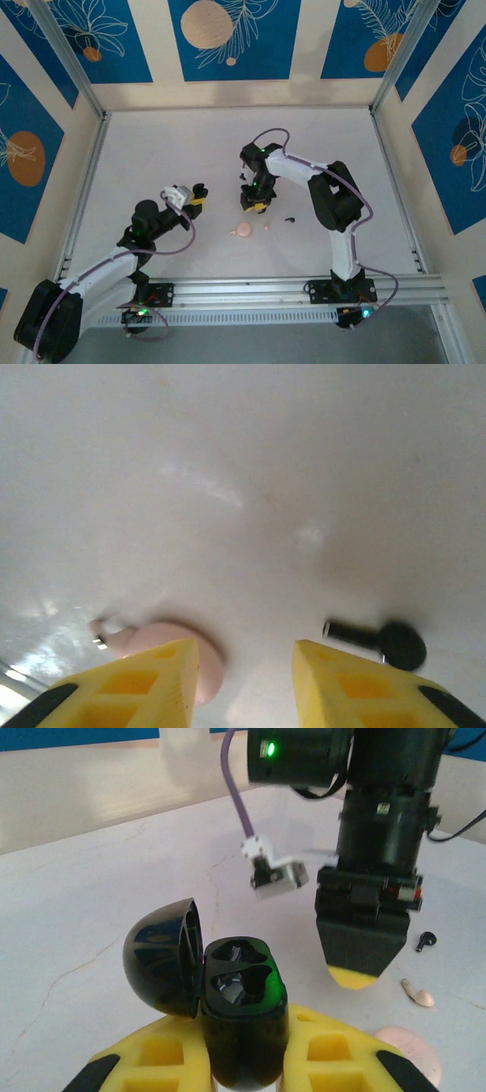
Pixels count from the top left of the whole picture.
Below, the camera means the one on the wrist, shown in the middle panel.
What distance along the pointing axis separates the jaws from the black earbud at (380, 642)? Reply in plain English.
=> 0.4 inches more.
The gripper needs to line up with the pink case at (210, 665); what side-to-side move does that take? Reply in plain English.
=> From here, 0.6 inches to the left.
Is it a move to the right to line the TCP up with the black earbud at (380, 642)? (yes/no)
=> yes
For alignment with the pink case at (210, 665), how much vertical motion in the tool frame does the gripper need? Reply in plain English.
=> A correction of 1.5 inches down.
